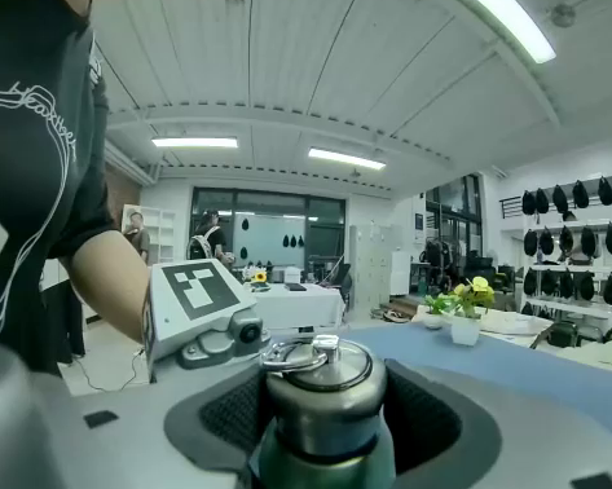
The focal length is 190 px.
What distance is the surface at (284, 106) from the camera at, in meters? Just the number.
2.188
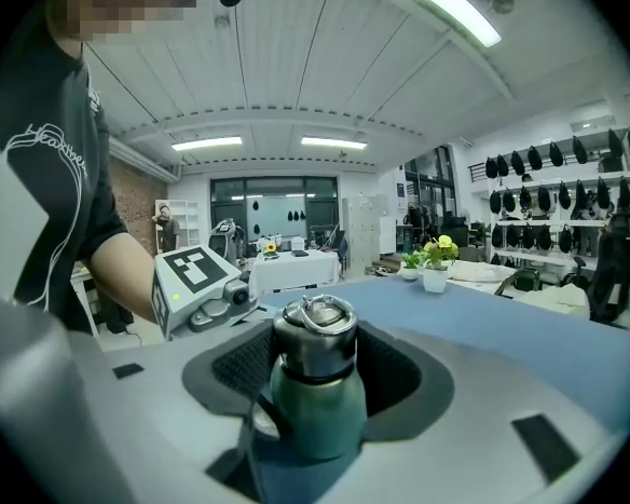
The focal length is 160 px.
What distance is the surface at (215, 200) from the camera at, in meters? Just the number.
3.680
